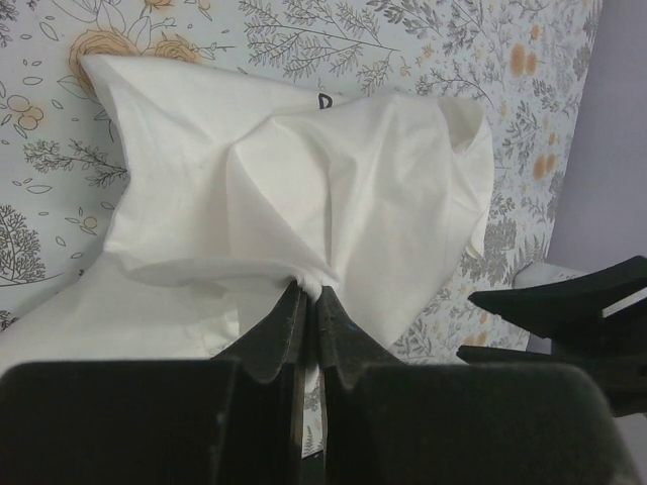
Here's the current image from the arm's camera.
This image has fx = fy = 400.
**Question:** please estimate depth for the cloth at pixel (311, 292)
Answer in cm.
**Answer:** 14.2 cm

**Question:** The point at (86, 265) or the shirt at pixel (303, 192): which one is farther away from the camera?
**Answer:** the shirt at pixel (303, 192)

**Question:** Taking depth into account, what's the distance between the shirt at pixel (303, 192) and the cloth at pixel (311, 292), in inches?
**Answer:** 6.6 in

